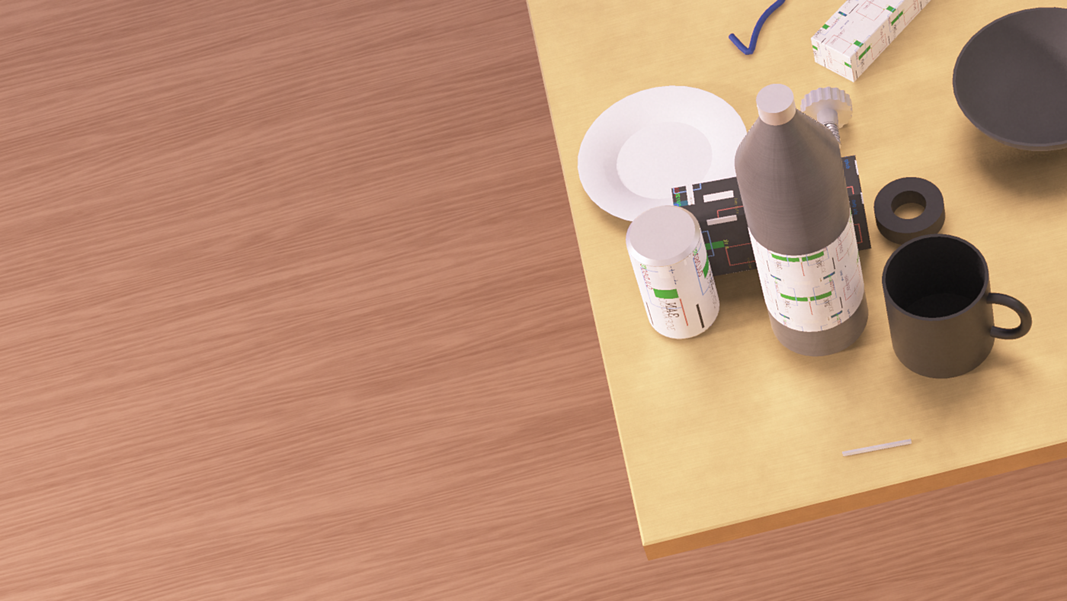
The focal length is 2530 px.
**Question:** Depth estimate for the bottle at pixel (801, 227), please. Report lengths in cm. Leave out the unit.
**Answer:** 210

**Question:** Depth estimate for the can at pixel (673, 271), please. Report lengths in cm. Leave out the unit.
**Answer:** 221

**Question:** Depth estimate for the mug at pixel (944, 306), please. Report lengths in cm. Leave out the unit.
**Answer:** 225

